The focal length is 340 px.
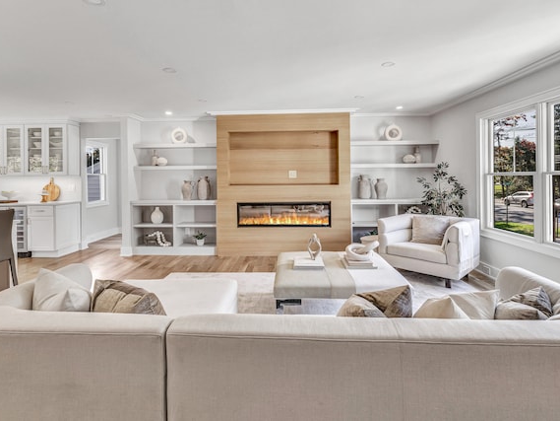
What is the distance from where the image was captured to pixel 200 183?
5992 millimetres

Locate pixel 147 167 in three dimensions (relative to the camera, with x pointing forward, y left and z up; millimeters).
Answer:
(6010, 2303, 751)

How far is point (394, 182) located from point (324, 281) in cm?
389

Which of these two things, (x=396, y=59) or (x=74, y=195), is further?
(x=74, y=195)

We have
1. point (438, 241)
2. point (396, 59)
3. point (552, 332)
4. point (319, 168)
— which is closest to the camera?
point (552, 332)

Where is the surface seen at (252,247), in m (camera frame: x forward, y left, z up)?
(5.69, 0.45, -0.62)

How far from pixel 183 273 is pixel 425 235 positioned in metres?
3.20

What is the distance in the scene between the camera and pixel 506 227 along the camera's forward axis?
13.8 ft

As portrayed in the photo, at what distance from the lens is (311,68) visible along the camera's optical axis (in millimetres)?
3501

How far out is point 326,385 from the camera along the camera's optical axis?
3.44ft

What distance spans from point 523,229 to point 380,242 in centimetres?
159

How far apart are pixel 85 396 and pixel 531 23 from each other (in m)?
3.47

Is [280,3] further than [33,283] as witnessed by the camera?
Yes

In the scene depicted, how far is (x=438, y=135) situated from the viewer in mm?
5693

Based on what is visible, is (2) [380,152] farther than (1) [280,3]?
Yes

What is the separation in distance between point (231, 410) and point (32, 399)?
654mm

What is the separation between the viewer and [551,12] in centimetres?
235

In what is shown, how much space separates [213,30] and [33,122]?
17.0 feet

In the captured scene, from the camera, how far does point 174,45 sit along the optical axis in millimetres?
2919

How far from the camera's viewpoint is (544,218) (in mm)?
3492

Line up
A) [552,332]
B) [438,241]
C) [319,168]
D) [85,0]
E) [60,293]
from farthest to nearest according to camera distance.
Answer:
[319,168] → [438,241] → [85,0] → [60,293] → [552,332]

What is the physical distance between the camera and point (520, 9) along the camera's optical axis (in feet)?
7.61

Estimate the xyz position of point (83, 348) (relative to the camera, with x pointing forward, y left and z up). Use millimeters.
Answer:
(1125, 637, -446)
